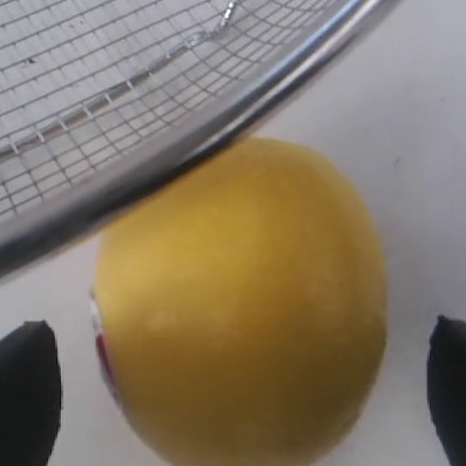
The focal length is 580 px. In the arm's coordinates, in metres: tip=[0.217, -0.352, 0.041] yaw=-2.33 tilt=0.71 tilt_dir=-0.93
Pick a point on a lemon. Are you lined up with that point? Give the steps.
Lemon: pixel (241, 283)
Going straight down, the gripper lands at: (245, 361)
Error right in the image: about -0.006 m
Error up in the image: about 0.009 m
Image right, in the arm's axes = (cos(yaw), sin(yaw)) = (cos(-2.33), sin(-2.33)) = (-0.688, -0.725)
Image up, in the arm's axes = (-sin(yaw), cos(yaw)) = (0.725, -0.688)
Move = error right * image right + error up * image up = -0.006 * (-0.688, -0.725) + 0.009 * (0.725, -0.688) = (0.011, -0.002) m
Goal = tip + move = (0.217, -0.352) + (0.011, -0.002) = (0.228, -0.354) m
Length of the move = sqrt(0.011^2 + (-0.002)^2) = 0.011 m
Lined up (within 0.02 m)? 0.011 < 0.02, so yes
